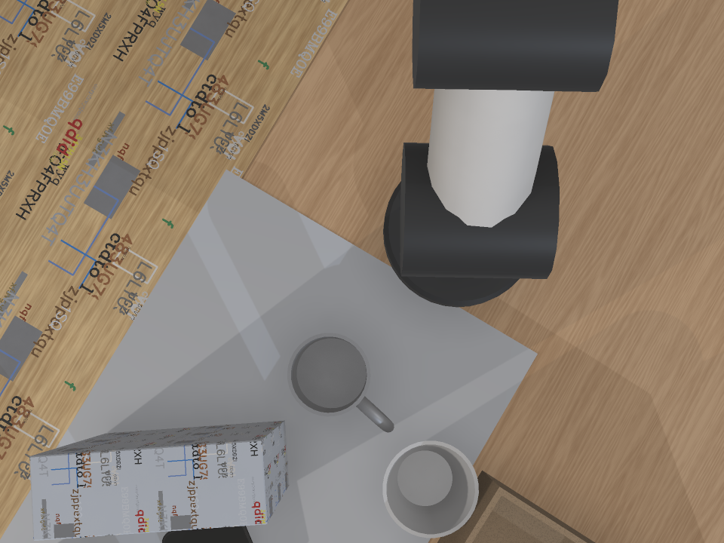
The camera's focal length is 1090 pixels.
how far between the box @ (160,481) and the point at (515,535)
A) 35.3 centimetres
B) 72.6 centimetres
C) 17.1 centimetres
A) 35.3 centimetres

How much more depth does the cup @ (431,489) have than the box @ (160,481)?
A) 11.3 centimetres
B) 21.4 centimetres
B) 21.4 centimetres

Say the depth of the point at (363,469).
A) 368.3 centimetres
B) 94.8 centimetres
C) 149.0 centimetres
D) 234.3 centimetres
B) 94.8 centimetres

Check which of the point at (249,507) and the point at (400,499) is farther from the camera.
A) the point at (400,499)
B) the point at (249,507)
A) the point at (400,499)

So how much further back is the point at (200,95) than the point at (445,457), then?
A) 18.0 centimetres
B) 39.3 centimetres
C) 85.7 centimetres
D) 186.9 centimetres
C) 85.7 centimetres

Length of the straight line joining the point at (363,469) and the point at (249,507)?
A) 45.3 centimetres
B) 12.1 centimetres
C) 87.6 centimetres
D) 23.4 centimetres
D) 23.4 centimetres

Depth estimate for the point at (136,145), please.
A) 116.6 centimetres
B) 76.2 centimetres
C) 178.4 centimetres
D) 49.8 centimetres
C) 178.4 centimetres

For this image, determine the depth of the point at (515,535).
A) 94.1 centimetres
B) 44.3 centimetres
A) 94.1 centimetres

